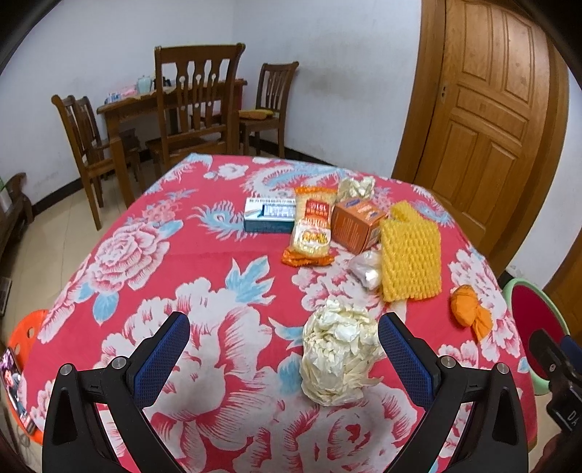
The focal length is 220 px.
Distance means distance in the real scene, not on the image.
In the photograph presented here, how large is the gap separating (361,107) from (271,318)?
1.539 metres

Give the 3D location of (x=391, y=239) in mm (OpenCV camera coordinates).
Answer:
(94, -9, 185)

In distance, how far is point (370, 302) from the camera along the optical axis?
0.645 feet

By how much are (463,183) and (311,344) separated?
1628 millimetres

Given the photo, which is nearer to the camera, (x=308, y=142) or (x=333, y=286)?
(x=333, y=286)

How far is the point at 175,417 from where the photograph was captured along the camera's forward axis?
0.353ft

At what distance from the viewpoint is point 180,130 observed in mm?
884

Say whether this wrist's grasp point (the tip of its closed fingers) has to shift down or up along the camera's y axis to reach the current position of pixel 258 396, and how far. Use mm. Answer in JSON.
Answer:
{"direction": "down", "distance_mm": 66}

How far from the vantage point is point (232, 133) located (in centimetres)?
121.2

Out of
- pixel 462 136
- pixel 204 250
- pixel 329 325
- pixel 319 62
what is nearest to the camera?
pixel 329 325

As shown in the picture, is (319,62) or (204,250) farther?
(319,62)

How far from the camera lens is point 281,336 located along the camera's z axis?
167mm

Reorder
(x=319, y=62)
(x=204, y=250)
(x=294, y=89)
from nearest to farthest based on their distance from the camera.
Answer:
(x=204, y=250) < (x=319, y=62) < (x=294, y=89)

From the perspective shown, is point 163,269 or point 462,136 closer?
point 163,269

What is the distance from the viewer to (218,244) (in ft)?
0.786

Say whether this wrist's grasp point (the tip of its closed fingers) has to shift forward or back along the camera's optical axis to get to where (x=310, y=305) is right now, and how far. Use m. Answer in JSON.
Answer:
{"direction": "forward", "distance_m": 0.061}

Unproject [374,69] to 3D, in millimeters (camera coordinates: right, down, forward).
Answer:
(565, -1142, 1002)

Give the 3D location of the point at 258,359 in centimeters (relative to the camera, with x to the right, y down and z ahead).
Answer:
(-2.1, 8.1, 15.1)

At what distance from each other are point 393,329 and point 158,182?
1.355 ft

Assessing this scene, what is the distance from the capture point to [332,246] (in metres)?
0.253

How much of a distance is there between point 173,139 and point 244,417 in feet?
3.515

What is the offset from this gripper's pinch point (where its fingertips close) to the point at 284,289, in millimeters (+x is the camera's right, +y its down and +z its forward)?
(-1, 2, 72)

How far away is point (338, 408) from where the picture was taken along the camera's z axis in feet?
0.410

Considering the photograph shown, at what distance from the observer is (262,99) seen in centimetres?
165.7

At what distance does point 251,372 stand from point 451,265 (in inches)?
10.95

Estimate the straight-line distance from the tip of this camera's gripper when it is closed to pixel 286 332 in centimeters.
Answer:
5.0

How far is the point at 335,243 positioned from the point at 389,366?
0.151 m
